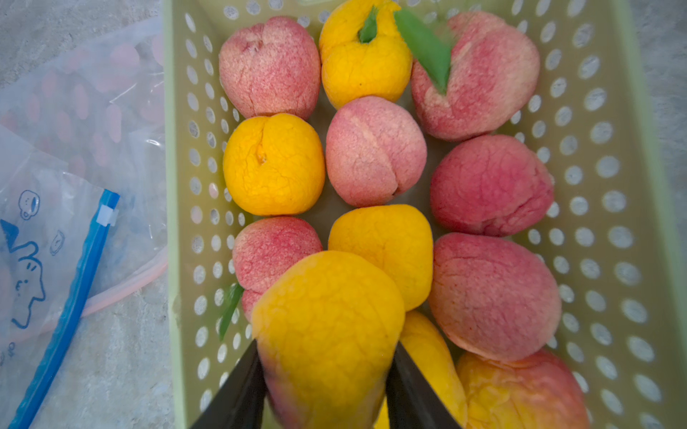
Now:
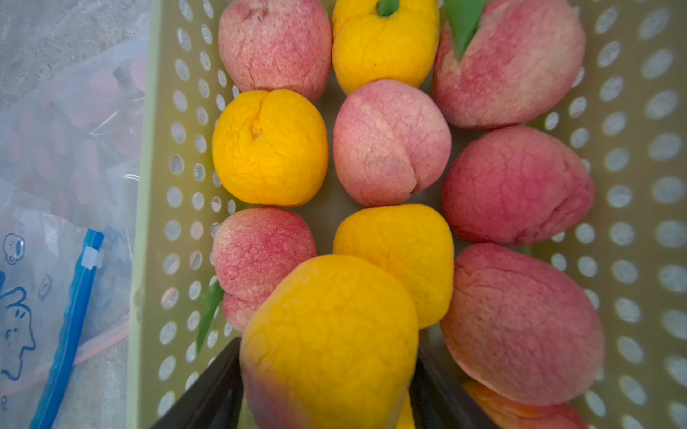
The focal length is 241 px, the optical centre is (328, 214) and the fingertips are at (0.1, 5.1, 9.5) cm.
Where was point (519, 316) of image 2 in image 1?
[481, 295]
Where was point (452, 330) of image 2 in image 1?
[437, 314]
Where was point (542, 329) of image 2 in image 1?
[501, 301]
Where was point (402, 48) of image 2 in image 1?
[383, 68]
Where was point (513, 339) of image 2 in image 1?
[481, 314]
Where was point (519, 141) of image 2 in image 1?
[492, 146]
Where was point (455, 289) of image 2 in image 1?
[433, 277]
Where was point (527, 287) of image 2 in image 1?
[484, 269]
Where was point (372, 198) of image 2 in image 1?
[359, 198]
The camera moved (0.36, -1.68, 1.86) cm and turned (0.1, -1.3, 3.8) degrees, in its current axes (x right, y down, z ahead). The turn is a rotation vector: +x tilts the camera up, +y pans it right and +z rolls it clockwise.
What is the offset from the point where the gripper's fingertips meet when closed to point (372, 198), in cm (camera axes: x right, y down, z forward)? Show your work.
Same point in image 1: (359, 198)
Lens distortion: small
Without the rotation = (359, 198) rotated by (-0.1, 1.3, -3.8) degrees = (363, 196)
Parallax in x = 363 - 372 = -9 px, too small to triangulate
Depth ≈ 12.7 cm
Right of the camera = (x - centre x) · depth / focal length = (372 - 328) · 12.7 / 241 = 2.3 cm
Down from the camera = (y - centre y) · depth / focal length = (198 - 214) · 12.7 / 241 = -0.8 cm
Offset = (right, down, depth) - fingertips = (2.3, -0.8, 12.7) - (0.1, 5.1, 9.5) = (2.2, -5.9, 3.2) cm
Between the fingers? no
